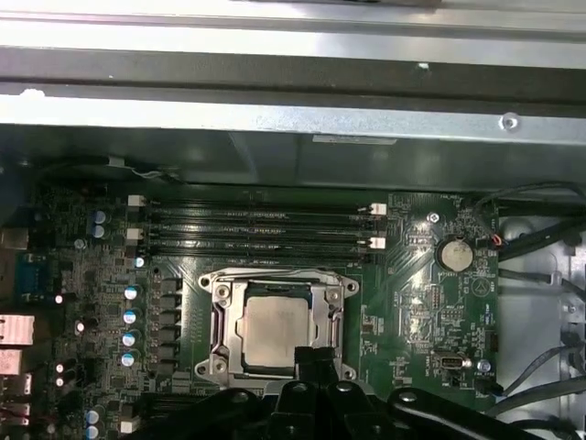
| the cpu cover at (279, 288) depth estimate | 23.1 cm. |
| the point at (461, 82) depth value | 8.7 cm. |
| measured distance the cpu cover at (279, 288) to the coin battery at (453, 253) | 11.3 cm. |
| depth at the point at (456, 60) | 8.9 cm. |
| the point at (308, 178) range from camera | 21.1 cm. |
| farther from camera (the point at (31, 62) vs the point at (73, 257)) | The point at (73, 257). |
